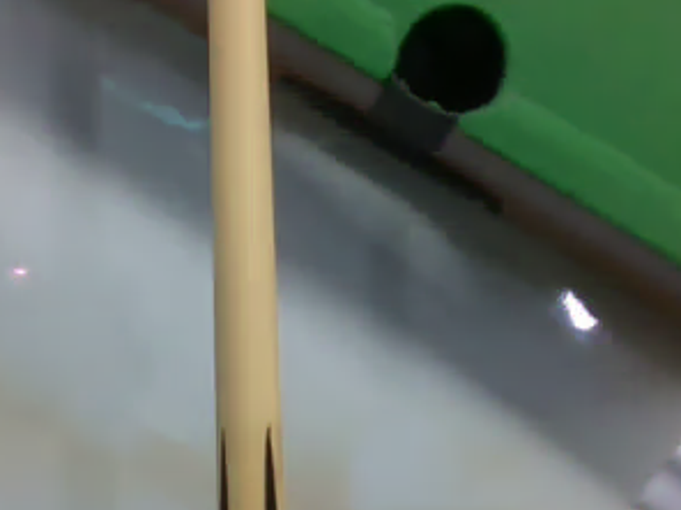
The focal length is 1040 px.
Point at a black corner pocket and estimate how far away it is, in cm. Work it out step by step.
Location: (454, 49)
Endpoints: (409, 34), (503, 82)
Span in pixels = sqrt((503 - 409)^2 + (82 - 34)^2) = 106 px
Actual span ≈ 3.4 cm
Distance = focal length * actual span / span in pixels = 1040 * 3.4 / 106 = 33.4 cm
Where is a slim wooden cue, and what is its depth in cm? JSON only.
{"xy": [249, 403], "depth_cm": 16.2}
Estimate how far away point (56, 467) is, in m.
0.396
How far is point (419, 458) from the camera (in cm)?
40.1
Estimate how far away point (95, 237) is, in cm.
38.6
